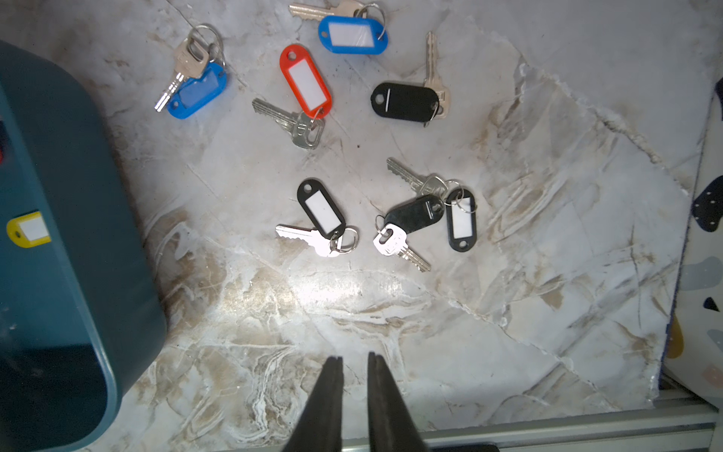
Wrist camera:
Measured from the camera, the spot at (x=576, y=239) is 0.210 meters away.
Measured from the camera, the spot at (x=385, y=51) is 0.178 meters away.
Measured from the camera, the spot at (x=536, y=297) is 0.220 meters away.
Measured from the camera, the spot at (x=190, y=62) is 0.174 meters away.
